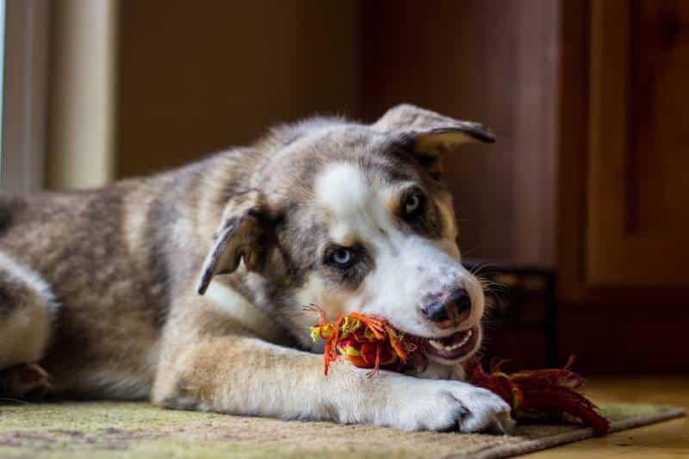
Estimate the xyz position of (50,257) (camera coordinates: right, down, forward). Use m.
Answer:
(-0.81, 0.08, 2.79)

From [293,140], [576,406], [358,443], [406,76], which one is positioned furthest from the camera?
[406,76]

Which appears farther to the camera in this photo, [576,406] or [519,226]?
[519,226]

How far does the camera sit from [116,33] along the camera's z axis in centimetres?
356

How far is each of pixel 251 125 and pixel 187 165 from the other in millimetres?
1263

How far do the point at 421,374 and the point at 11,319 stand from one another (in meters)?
1.11

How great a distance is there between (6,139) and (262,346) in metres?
1.70

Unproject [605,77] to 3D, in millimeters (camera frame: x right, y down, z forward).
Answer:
(974, -565, 3771)

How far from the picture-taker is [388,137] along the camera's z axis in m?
2.44

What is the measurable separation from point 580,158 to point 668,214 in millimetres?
403

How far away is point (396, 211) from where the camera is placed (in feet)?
7.35

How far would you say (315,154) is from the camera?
2428mm

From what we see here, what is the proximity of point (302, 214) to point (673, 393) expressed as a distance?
1.59m

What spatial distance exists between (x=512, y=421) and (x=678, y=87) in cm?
224

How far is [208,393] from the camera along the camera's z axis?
2348 millimetres

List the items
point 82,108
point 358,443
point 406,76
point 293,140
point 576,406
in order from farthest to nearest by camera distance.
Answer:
point 406,76 → point 82,108 → point 293,140 → point 576,406 → point 358,443

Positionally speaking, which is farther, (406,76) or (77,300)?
(406,76)

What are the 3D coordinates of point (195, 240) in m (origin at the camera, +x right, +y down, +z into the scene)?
(-0.39, 0.03, 2.63)

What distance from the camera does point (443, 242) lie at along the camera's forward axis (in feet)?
7.50

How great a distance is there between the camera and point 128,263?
276cm

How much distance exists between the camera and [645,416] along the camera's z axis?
2.46 m

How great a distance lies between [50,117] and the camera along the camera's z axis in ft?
12.0

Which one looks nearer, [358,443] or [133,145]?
[358,443]
